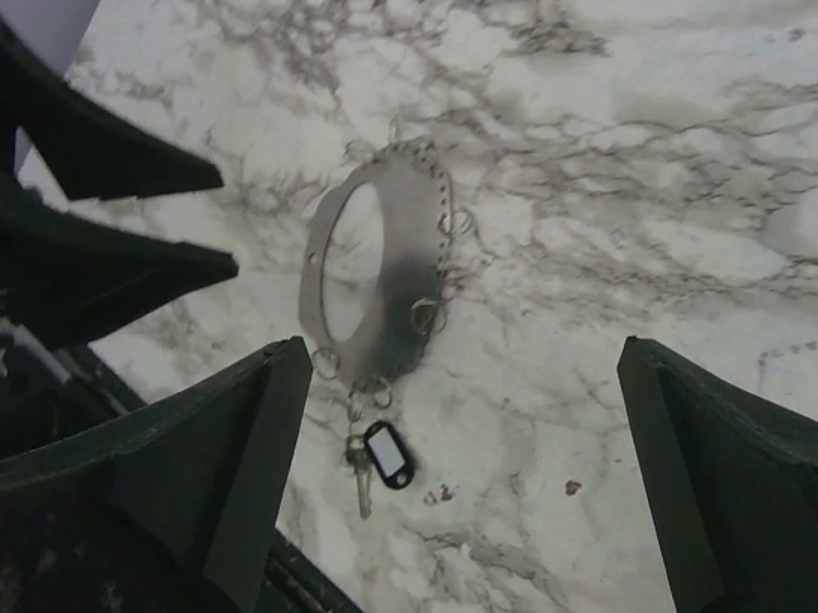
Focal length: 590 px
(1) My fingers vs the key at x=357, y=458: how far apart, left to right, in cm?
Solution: left 7.7 cm
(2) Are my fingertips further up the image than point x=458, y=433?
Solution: yes
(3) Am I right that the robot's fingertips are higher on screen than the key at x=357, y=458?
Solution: yes
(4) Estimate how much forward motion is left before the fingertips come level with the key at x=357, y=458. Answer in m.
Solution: 0.076 m
